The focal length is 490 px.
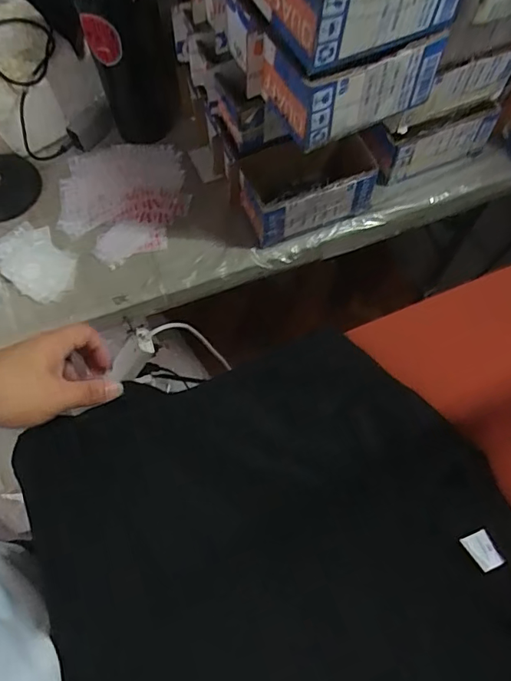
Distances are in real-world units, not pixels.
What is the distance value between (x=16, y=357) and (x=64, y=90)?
0.452 meters

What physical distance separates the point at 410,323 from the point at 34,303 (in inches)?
17.71

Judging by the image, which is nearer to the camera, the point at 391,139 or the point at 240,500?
the point at 240,500

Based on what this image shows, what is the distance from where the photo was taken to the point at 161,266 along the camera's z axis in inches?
24.87

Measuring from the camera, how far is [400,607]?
1.180ft

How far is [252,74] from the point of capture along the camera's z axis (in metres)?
0.487

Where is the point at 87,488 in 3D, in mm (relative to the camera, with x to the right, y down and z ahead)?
(-136, 120, 399)

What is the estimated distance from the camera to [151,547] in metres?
0.389

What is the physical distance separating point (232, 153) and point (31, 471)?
42.2cm

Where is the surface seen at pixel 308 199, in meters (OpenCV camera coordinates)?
(0.063, -0.169, 0.588)

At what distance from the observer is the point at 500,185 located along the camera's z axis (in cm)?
68.1

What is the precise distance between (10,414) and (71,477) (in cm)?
7.2

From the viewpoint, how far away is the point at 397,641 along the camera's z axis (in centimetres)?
35.1

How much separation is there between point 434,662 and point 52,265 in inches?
22.94

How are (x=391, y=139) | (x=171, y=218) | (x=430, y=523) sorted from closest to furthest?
(x=430, y=523) → (x=391, y=139) → (x=171, y=218)

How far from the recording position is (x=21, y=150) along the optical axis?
0.703 metres

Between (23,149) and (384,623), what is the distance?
0.718 metres

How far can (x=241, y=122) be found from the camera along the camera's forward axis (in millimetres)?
550

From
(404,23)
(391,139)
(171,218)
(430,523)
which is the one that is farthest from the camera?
(171,218)

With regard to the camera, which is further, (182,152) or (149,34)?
(182,152)

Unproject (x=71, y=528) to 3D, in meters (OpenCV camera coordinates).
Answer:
(-0.146, 0.149, 0.391)

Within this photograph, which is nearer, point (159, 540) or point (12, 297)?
point (159, 540)

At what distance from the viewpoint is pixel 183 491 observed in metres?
0.398
